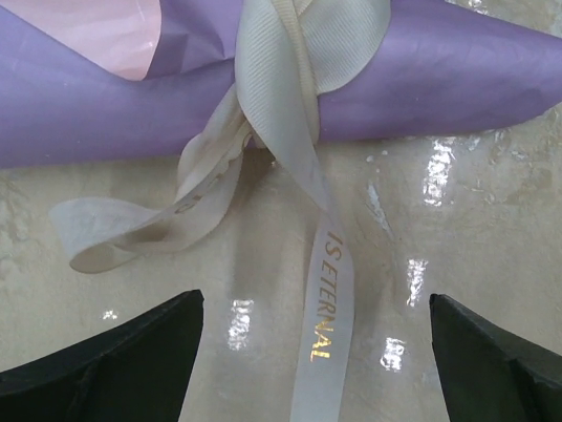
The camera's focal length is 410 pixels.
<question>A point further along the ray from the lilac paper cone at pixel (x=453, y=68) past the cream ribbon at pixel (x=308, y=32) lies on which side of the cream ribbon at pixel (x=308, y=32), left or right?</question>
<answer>left</answer>
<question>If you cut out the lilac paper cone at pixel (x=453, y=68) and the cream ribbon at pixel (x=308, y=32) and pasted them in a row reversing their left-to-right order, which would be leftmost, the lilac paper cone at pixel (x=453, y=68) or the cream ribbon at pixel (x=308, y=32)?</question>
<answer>the lilac paper cone</answer>
